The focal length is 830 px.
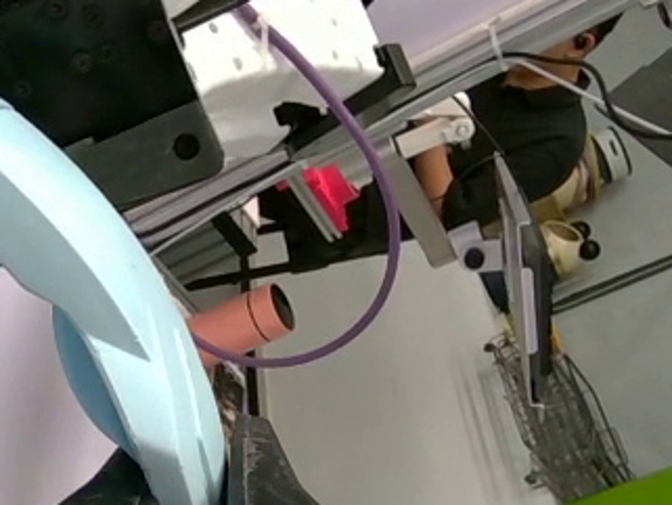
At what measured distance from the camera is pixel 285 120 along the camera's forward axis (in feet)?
1.853

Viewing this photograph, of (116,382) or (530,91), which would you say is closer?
(116,382)

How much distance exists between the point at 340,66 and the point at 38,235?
0.419m

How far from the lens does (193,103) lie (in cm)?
22.5

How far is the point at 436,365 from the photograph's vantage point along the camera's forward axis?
2545 millimetres

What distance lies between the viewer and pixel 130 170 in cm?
22.1

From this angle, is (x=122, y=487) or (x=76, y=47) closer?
(x=122, y=487)

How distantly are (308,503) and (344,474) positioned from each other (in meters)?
2.420

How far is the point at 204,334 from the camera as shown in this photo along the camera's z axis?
0.934m

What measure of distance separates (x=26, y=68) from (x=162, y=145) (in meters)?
0.045

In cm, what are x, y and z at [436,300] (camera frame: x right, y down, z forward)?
(31.9, 16.0, 271.0)

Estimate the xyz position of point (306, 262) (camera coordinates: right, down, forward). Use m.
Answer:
(-0.070, 0.026, 1.898)

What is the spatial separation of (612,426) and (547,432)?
0.194m

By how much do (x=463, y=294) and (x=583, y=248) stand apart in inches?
15.67

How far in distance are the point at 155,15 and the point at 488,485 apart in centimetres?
215.2

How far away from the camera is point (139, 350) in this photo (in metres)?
0.104

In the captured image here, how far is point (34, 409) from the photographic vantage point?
2.170ft

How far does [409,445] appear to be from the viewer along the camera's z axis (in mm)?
2402

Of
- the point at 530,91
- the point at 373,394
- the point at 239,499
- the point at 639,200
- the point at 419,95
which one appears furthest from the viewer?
the point at 639,200

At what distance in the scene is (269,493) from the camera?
9.9 centimetres

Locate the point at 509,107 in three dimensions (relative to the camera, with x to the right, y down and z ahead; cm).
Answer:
(32.9, -27.3, 166.9)

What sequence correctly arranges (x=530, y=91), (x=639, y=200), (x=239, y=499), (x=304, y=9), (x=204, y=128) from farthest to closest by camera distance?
(x=639, y=200) > (x=530, y=91) > (x=304, y=9) > (x=204, y=128) > (x=239, y=499)
